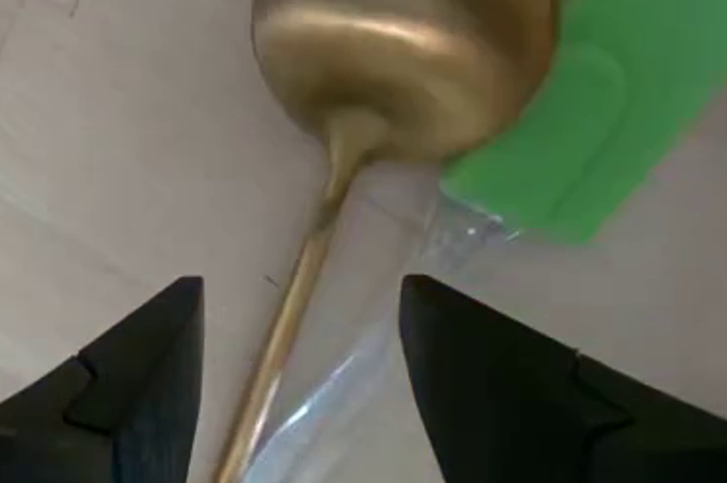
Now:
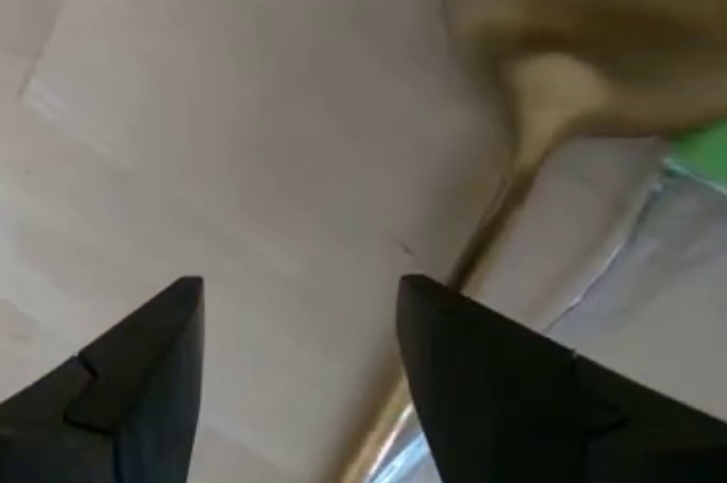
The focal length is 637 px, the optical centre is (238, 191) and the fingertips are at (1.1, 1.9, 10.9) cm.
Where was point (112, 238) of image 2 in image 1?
[33, 279]
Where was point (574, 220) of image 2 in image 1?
[380, 244]
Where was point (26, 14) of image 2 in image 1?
out of view
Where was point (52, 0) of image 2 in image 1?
out of view
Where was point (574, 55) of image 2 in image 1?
[365, 106]
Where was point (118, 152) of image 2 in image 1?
[34, 205]
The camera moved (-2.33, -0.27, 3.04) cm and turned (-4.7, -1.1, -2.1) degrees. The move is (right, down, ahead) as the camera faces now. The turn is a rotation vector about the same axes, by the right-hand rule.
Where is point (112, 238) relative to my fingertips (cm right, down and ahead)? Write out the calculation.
Match in image 1: (33, 279)
Lens distortion: small
With the camera's turn undone = (33, 279) rotated by (4.7, 1.1, 2.1) degrees = (46, 219)
Parallax in x = 46 − 112 = -66 px
Pixels from centre = 46 − 238 = -192 px
Depth = (focal length × move right − pixels from centre × move ahead) / parallax = (637 × (-2.33) − (-192) × 3.04) / (-66) = (-1484.21 − (-583.68)) / (-66) = -900.53 / (-66) = 13.6 cm
Right of the camera = (x − centre x) × depth / focal length = (112 − 238) × 13.6 / 637 = -2.7 cm
Down from the camera = (y − centre y) × depth / focal length = (238 − 191) × 13.6 / 637 = 1.0 cm
Offset = (right, down, depth) − fingertips = (-2.7, 1.0, 13.6) − (1.1, 1.9, 10.9) = (-3.8, -0.9, 2.7) cm
Would the fingertips close on that exact spot? no
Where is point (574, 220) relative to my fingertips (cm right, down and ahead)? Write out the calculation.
Match in image 1: (380, 244)
Lens distortion: small
With the camera's turn undone = (380, 244) rotated by (4.7, 1.1, 2.1) degrees = (391, 197)
Parallax in x = 391 − 574 = -183 px
Pixels from centre = 391 − 238 = 153 px
Depth = (focal length × move right − pixels from centre × move ahead) / parallax = (637 × (-2.33) − 153 × 3.04) / (-183) = (-1484.21 − 465.12) / (-183) = -1949.33 / (-183) = 10.7 cm
Right of the camera = (x − centre x) × depth / focal length = (574 − 238) × 10.7 / 637 = 5.6 cm
Down from the camera = (y − centre y) × depth / focal length = (220 − 191) × 10.7 / 637 = 0.5 cm
Offset = (right, down, depth) − fingertips = (5.6, 0.5, 10.7) − (1.1, 1.9, 10.9) = (4.5, -1.4, -0.2) cm
Would the fingertips close on that exact spot? maybe
